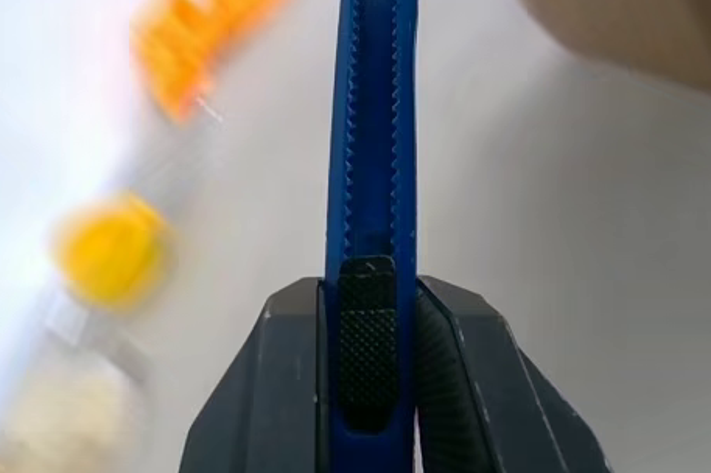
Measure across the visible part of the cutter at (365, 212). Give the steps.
Physical span ≈ 1.4 cm
Edges: (328, 212), (416, 213)
Span in pixels = √((416 - 328)² + (213 - 212)²) = 88 px
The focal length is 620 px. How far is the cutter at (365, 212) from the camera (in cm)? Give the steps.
Depth = focal length × physical span / span in pixels = 620 × 1.4 / 88 = 9.9 cm
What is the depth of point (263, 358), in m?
0.070
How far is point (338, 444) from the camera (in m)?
0.081
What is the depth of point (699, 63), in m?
0.194
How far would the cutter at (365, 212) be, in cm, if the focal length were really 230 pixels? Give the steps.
Depth = focal length × physical span / span in pixels = 230 × 1.4 / 88 = 3.7 cm
